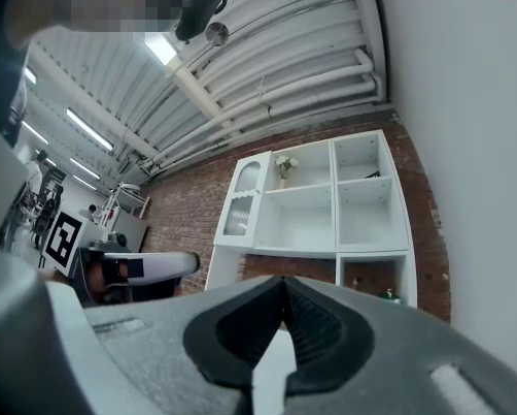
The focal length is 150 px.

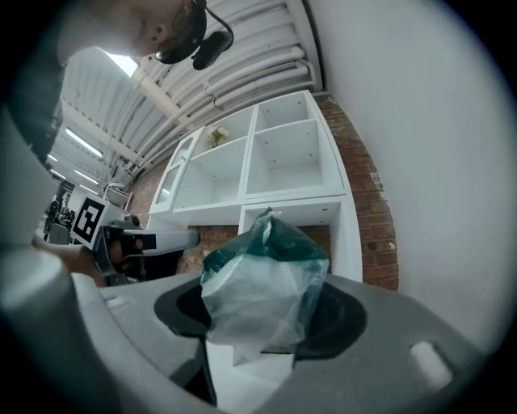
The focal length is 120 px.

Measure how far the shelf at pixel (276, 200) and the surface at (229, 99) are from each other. 1.43 m
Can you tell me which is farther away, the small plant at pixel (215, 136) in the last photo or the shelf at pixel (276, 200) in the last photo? the small plant
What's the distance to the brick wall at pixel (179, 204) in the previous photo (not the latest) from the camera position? 2.22 m
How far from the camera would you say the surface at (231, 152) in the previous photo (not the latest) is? 2.07 m
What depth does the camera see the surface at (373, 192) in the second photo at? 0.50 m
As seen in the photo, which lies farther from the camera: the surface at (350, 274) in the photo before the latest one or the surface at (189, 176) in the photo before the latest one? the surface at (189, 176) in the photo before the latest one
